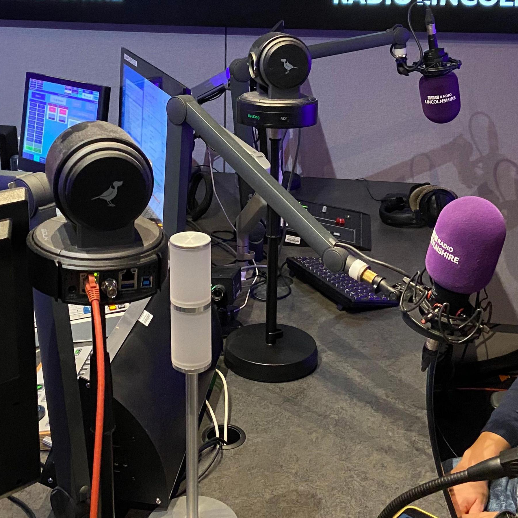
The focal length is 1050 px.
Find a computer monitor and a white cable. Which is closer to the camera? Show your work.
Computer monitor: at (146, 117), depth ≈ 196.1 cm
White cable: at (215, 191), depth ≈ 232.7 cm
Depths: 196.1 < 232.7
Closer: computer monitor
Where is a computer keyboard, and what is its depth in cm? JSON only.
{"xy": [337, 285], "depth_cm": 187.9}
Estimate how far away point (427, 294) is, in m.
1.18
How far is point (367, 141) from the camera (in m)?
2.53
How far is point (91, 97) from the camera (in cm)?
218.2
